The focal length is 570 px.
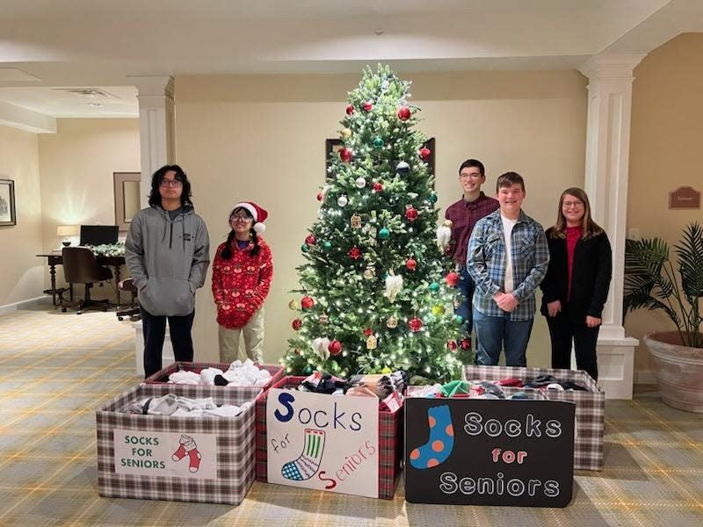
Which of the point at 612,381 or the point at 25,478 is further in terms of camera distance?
the point at 612,381

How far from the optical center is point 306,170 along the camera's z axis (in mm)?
4234

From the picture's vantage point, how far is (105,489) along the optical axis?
2.41 m

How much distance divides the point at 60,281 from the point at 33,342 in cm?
276

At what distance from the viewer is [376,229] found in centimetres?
326

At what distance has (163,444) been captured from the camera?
232cm

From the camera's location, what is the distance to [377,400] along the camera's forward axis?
2320 mm

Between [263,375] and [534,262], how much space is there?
1553 mm

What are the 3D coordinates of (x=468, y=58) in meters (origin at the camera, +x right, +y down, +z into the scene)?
(0.76, -1.33, 3.71)

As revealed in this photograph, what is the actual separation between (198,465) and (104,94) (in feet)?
16.8

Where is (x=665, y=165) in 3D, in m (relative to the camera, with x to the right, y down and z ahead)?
(2.16, -0.67, 3.95)

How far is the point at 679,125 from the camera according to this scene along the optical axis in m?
3.91

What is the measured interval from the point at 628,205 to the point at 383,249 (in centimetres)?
192

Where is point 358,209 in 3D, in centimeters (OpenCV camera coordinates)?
(4, -31, 329)

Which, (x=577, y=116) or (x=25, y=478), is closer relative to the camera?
(x=25, y=478)

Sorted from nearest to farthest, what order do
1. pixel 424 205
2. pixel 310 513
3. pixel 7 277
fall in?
1. pixel 310 513
2. pixel 424 205
3. pixel 7 277

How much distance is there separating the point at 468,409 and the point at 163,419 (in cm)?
122

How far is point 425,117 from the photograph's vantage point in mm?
4105

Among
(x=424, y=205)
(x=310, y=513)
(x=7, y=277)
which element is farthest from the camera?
(x=7, y=277)

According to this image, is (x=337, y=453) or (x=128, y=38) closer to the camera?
(x=337, y=453)

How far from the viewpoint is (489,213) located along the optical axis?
3449 mm

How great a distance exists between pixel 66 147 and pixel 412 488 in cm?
721

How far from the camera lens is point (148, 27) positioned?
3.76 m
